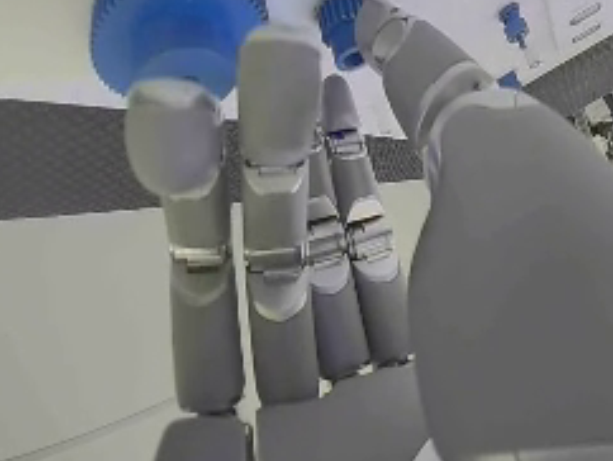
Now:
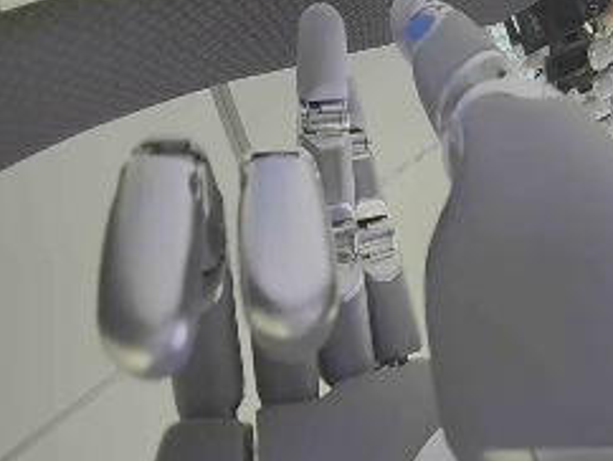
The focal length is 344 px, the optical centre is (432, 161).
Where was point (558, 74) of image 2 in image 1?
hidden
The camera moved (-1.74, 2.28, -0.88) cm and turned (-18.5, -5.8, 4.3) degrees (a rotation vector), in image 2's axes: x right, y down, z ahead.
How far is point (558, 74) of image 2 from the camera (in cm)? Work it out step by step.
Match in image 1: hidden, so can't triangulate
Estimated depth ≈ 189.2 cm
